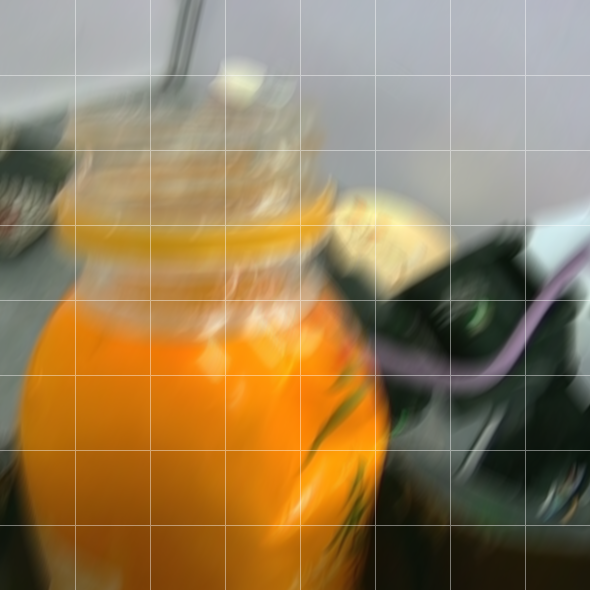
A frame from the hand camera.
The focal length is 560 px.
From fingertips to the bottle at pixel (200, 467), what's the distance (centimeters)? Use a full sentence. The separation between the fingertips and the bottle at pixel (200, 467) measures 7.4 cm.
